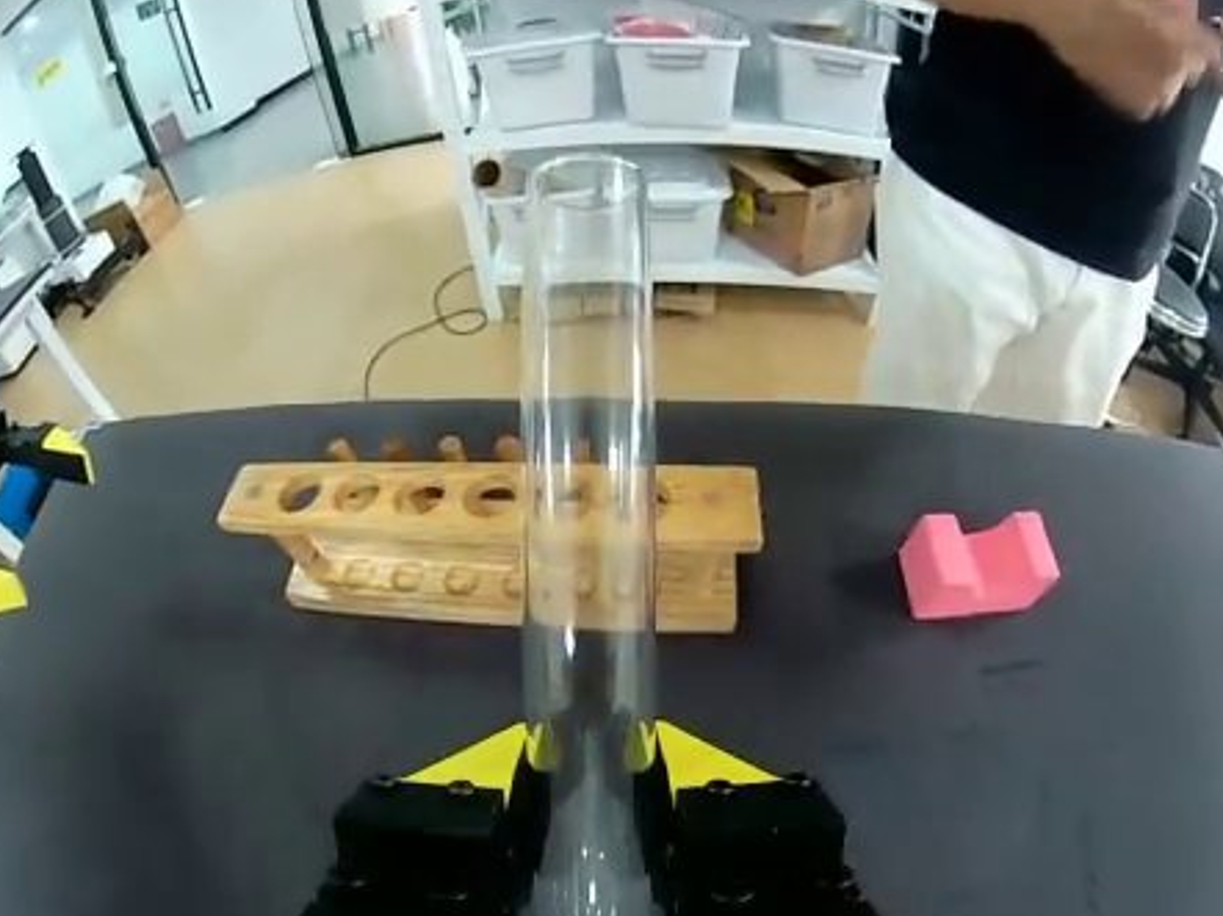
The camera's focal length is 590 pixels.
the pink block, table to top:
41mm.
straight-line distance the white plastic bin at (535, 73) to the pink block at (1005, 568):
1310mm.
